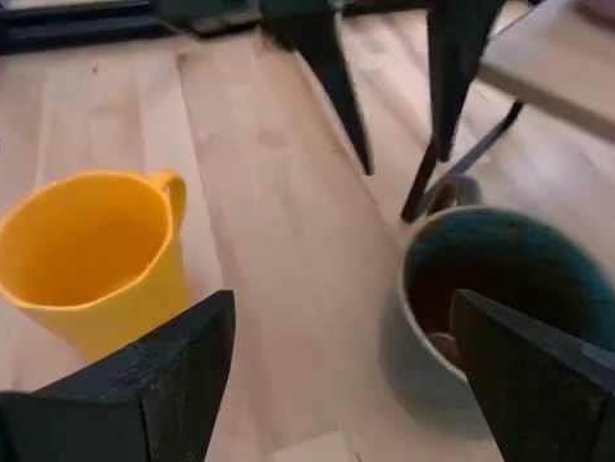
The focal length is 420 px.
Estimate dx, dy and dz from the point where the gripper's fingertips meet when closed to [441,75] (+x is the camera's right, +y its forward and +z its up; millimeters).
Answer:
(47, 70, 87)

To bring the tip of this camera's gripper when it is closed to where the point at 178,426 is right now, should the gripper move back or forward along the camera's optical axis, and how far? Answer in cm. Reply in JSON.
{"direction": "back", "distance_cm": 3.9}

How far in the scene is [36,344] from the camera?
0.27m

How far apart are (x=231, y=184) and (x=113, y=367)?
1.031 ft

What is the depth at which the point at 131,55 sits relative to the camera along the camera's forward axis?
0.50 metres

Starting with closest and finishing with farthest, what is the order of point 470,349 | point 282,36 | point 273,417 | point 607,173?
point 470,349
point 282,36
point 273,417
point 607,173

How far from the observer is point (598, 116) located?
0.685ft

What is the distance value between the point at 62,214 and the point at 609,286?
0.935 ft

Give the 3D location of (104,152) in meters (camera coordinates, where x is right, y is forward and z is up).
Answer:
(-0.191, 0.389, 0.074)

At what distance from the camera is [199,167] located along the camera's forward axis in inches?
15.05

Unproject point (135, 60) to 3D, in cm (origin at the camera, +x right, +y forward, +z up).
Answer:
(-20.3, 48.9, 20.1)

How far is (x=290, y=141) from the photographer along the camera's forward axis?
0.41m

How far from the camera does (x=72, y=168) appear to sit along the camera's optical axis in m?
0.37

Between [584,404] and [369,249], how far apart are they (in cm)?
27.0

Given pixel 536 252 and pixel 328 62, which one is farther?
pixel 536 252

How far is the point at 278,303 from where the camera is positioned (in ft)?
0.98

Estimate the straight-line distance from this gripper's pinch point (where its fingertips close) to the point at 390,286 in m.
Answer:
0.21

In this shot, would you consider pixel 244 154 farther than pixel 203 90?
No

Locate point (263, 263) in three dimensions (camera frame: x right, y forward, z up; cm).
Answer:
(-3.4, 31.9, -2.5)

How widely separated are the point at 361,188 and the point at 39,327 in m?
0.27

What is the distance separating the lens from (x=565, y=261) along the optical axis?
0.20 meters

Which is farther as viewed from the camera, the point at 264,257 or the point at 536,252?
the point at 264,257

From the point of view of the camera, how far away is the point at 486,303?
0.10 meters

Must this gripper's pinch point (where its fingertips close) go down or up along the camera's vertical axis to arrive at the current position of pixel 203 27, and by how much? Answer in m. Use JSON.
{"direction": "up", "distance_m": 0.102}

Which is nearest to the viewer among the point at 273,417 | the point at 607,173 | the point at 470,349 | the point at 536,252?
the point at 470,349

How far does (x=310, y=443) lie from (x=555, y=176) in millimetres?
335

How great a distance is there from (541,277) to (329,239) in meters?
0.16
